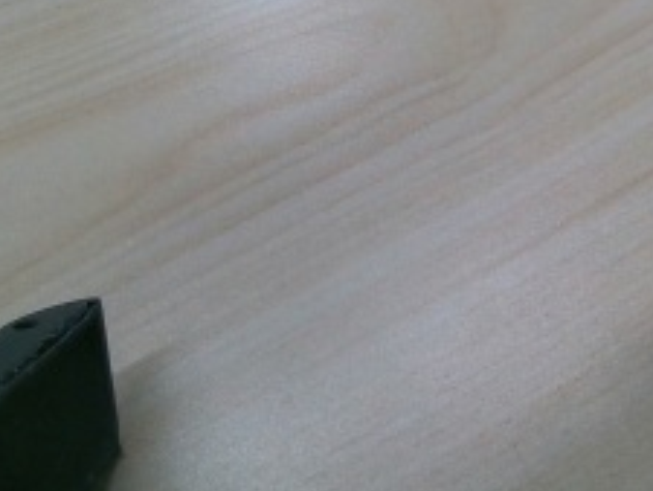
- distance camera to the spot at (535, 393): 99 mm
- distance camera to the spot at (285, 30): 143 mm
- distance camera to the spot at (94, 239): 117 mm
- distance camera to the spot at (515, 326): 105 mm
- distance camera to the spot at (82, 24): 146 mm
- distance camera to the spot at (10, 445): 64 mm
